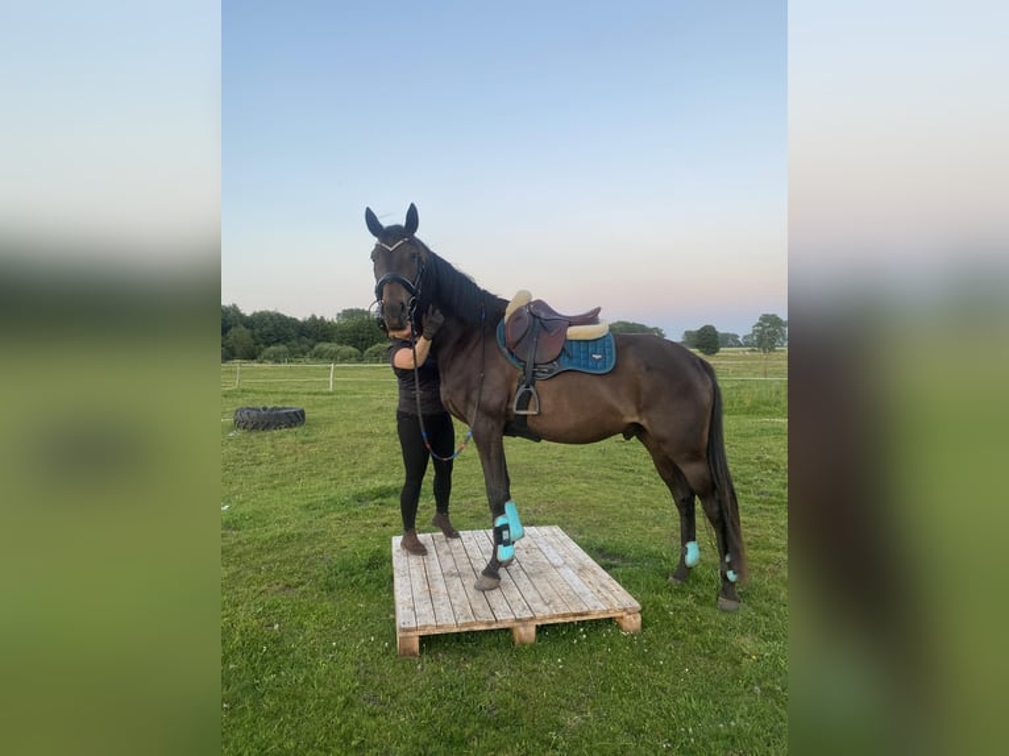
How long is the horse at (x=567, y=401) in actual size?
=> Approx. 220 centimeters.
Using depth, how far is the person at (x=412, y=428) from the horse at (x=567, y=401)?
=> Approx. 89 centimeters.
